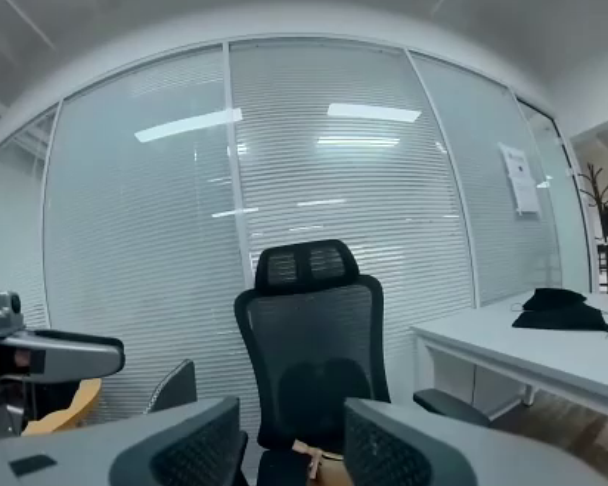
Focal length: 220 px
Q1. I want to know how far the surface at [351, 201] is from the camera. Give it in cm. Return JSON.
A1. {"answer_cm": 97.7}

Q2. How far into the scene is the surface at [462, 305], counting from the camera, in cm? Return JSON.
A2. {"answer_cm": 97.2}

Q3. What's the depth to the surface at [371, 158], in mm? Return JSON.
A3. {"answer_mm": 1035}

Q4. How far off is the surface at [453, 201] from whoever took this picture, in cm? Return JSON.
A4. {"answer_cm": 107.1}

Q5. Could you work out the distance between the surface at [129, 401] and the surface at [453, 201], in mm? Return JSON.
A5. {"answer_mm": 1851}

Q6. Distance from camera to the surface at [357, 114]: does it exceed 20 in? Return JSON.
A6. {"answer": true}

